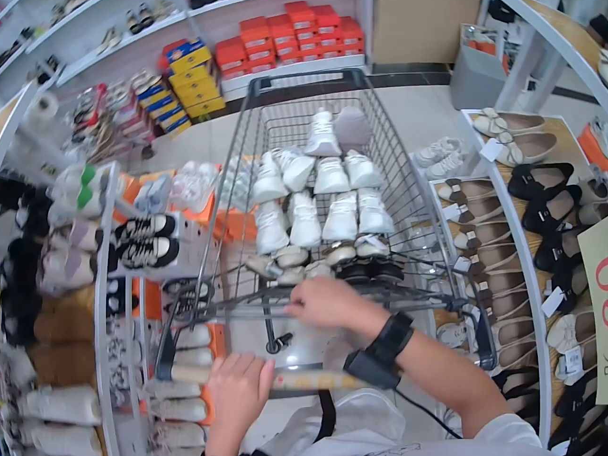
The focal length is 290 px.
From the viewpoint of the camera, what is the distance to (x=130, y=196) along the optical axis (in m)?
1.128

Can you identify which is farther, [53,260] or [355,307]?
[53,260]

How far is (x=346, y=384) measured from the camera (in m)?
0.339

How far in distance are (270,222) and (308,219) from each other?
104 mm

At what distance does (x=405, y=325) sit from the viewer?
32.0 cm

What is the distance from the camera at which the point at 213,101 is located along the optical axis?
5.878 feet

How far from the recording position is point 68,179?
60.1 centimetres

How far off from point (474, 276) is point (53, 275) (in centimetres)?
118.7

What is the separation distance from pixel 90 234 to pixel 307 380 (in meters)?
0.592

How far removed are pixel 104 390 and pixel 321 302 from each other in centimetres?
56.1

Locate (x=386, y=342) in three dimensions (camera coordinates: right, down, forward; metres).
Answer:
(0.100, 0.132, 0.314)

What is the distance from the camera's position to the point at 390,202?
31.21 inches

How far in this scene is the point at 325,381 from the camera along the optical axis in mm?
340

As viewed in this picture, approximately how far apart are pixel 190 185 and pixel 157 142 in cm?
94.2

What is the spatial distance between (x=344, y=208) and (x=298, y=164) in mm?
179

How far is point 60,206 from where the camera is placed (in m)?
0.577

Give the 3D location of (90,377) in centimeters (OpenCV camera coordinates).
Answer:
(-48.4, 33.7, 46.5)

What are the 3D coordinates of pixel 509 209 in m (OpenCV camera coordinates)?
(0.475, -0.053, 0.547)

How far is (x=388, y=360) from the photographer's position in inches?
12.42
